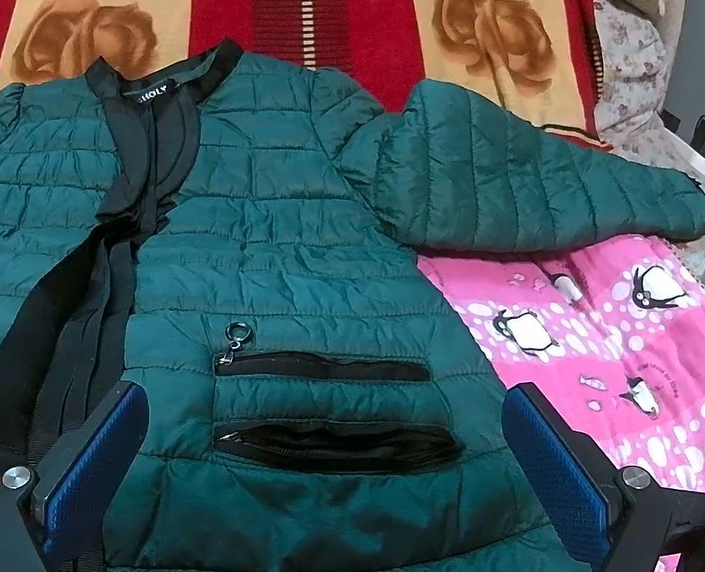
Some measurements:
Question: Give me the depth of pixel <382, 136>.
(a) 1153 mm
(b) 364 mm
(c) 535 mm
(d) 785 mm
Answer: (b) 364 mm

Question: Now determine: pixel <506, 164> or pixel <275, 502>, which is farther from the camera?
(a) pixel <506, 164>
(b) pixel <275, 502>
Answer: (a) pixel <506, 164>

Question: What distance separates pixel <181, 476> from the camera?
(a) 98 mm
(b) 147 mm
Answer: (b) 147 mm

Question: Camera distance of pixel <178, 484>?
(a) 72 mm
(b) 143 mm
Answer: (b) 143 mm

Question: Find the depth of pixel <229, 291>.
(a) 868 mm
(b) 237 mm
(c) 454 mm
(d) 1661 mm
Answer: (b) 237 mm

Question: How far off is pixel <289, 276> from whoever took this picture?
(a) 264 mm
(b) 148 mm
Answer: (a) 264 mm

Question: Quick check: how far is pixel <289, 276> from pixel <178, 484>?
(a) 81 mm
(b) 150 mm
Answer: (b) 150 mm

